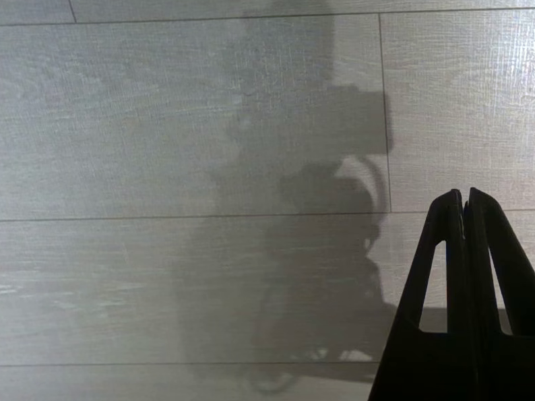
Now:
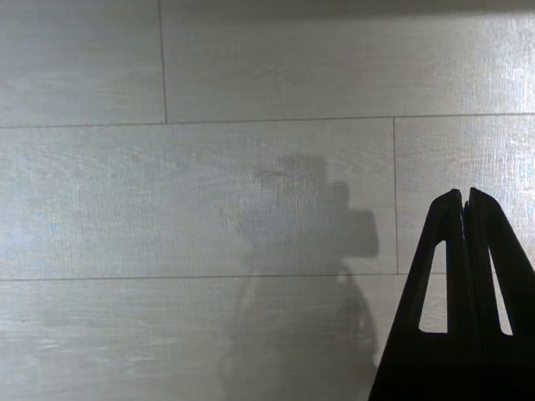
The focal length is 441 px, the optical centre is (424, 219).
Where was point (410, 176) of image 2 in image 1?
[403, 94]
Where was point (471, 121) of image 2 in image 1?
[483, 18]
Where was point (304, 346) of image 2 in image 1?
[288, 291]
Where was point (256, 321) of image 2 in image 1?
[231, 265]
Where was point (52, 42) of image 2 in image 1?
out of view
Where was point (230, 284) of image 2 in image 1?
[196, 226]
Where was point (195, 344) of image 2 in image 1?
[167, 289]
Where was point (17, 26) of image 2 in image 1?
out of view
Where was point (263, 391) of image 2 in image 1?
[250, 335]
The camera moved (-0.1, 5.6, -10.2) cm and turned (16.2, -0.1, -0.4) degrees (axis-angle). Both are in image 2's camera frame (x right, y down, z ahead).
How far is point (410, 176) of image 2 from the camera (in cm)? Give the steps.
Match in image 1: (403, 94)
Lens distortion: small
With the camera's turn undone = (403, 94) rotated by (-16.2, 0.1, 0.4) degrees = (405, 222)
Disparity in y = 222 − 176 = 46 px
Pixels from centre = 222 − 219 = 3 px
Depth = (focal length × move down − pixels from centre × move ahead) / disparity = (441 × 5.6 − 3 × (-10.2)) / 46 = (2469.6 − (-30.6)) / 46 = 2500.2 / 46 = 54.4 cm
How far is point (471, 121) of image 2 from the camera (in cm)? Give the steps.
Match in image 1: (483, 18)
Lens distortion: small
With the camera's turn undone = (483, 18) rotated by (-16.2, 0.1, 0.4) degrees = (480, 155)
Disparity in y = 155 − 121 = 34 px
Pixels from centre = 155 − 219 = -64 px
Depth = (focal length × move down − pixels from centre × move ahead) / disparity = (441 × 5.6 − (-64) × (-10.2)) / 34 = (2469.6 − 652.8) / 34 = 1816.8 / 34 = 53.4 cm
